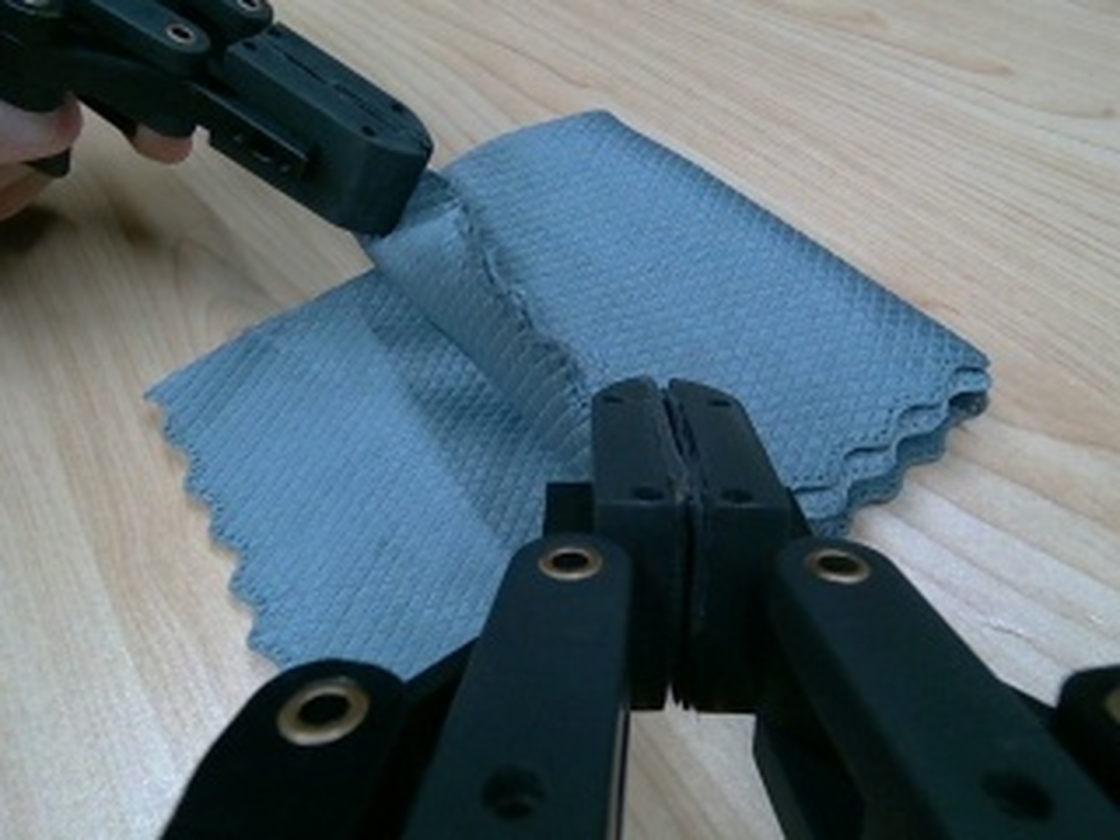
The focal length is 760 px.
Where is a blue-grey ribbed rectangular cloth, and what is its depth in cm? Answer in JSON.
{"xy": [379, 425], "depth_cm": 16.3}
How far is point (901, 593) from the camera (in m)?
0.067
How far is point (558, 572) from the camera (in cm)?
7.0
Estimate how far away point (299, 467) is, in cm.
15.8
